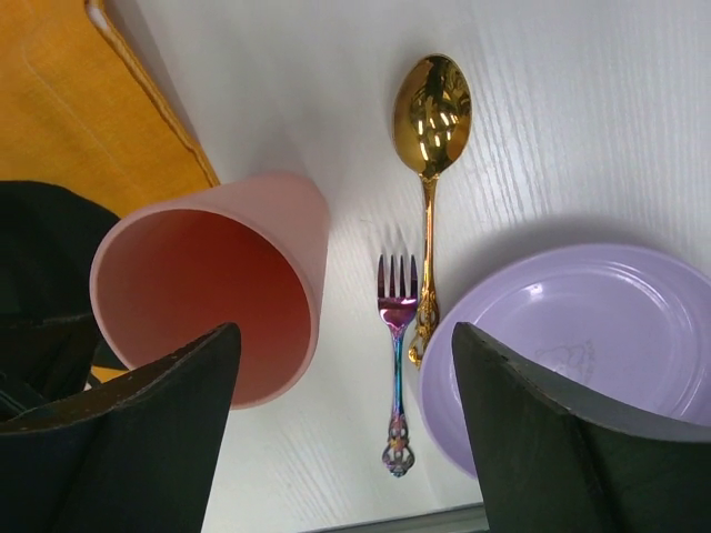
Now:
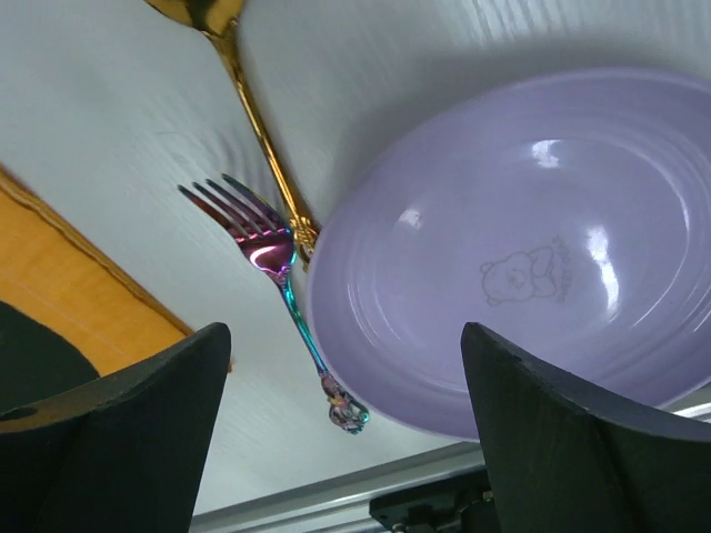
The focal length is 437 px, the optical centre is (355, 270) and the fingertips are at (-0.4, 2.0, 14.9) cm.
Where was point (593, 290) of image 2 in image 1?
[606, 385]
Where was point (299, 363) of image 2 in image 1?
[376, 404]
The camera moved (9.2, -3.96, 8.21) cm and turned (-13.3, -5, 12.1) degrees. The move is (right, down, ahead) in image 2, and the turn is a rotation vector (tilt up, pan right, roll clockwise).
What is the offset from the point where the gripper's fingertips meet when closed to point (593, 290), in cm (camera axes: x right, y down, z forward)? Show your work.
Match in image 1: (606, 385)
Lens distortion: small
Without the rotation = (606, 385) rotated by (13.3, 5, -12.1) degrees = (662, 225)
Disparity in x = 662 - 593 = 69 px
Pixels from centre = 662 - 355 = 307 px
Depth = (focal length * move right - pixels from centre * move ahead) / disparity = (437 * 9.2 - 307 * 8.21) / 69 = (4020.4 - 2520.47) / 69 = 1499.93 / 69 = 21.7 cm
Right of the camera ≈ 12.0 cm
Down from the camera ≈ 1.0 cm
Offset = (right, down, depth) - fingertips = (12.0, 1.0, 21.7) - (-0.4, 2.0, 14.9) = (12.4, -1.0, 6.8) cm
Between the fingers? no
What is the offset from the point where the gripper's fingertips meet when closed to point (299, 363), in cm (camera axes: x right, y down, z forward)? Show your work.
Match in image 1: (376, 404)
Lens distortion: small
Without the rotation = (376, 404) rotated by (13.3, 5, -12.1) degrees = (429, 289)
Disparity in x = 429 - 299 = 130 px
Pixels from centre = 429 - 355 = 74 px
Depth = (focal length * move right - pixels from centre * move ahead) / disparity = (437 * 9.2 - 74 * 8.21) / 130 = (4020.4 - 607.54) / 130 = 3412.86 / 130 = 26.3 cm
Right of the camera = (x - centre x) * depth / focal length = (299 - 355) * 26.3 / 437 = -3.4 cm
Down from the camera = (y - centre y) * depth / focal length = (363 - 270) * 26.3 / 437 = 5.6 cm
Offset = (right, down, depth) - fingertips = (-3.4, 5.6, 26.3) - (-0.4, 2.0, 14.9) = (-3.0, 3.6, 11.4) cm
Between the fingers? no
